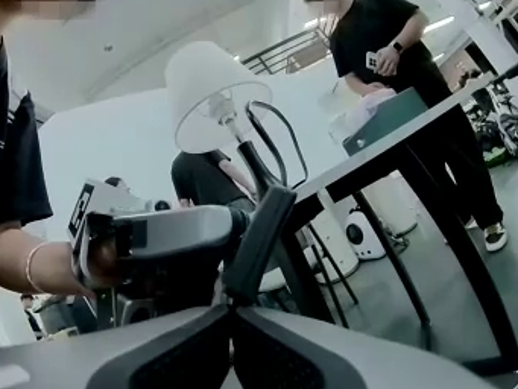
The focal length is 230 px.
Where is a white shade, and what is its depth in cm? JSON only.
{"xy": [202, 76], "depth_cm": 36.8}
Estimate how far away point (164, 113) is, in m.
2.646
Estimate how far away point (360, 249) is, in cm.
176.0
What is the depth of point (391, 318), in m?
0.907
